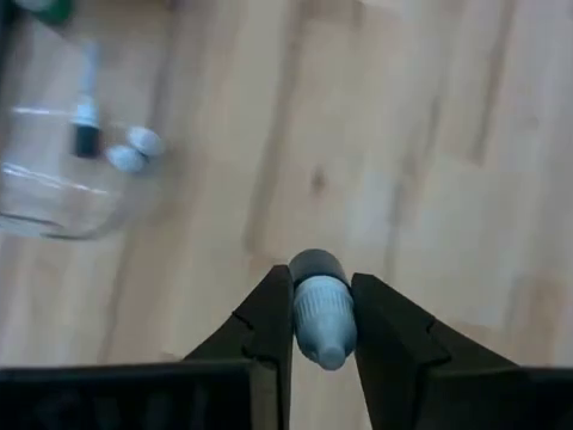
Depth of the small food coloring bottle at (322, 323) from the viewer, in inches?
Approximately 3.6 in
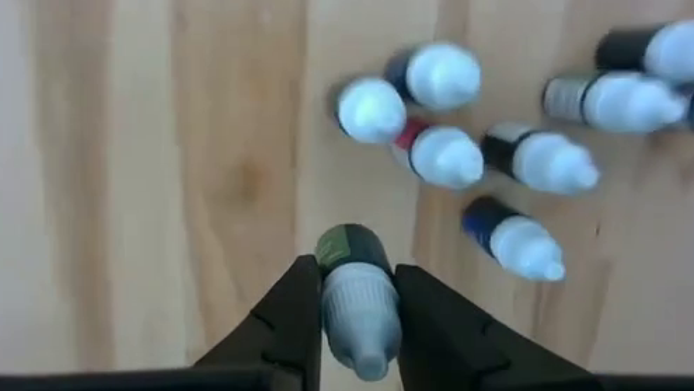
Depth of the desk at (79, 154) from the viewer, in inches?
Approximately 5.7 in
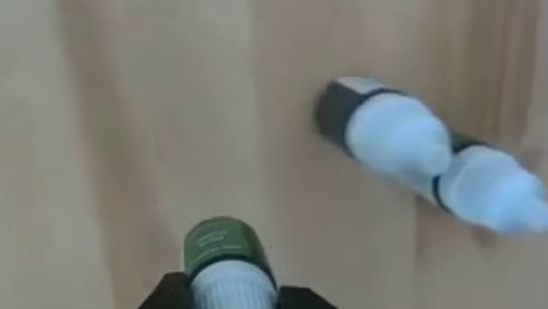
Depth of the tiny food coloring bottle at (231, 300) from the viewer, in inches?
Approximately 3.8 in
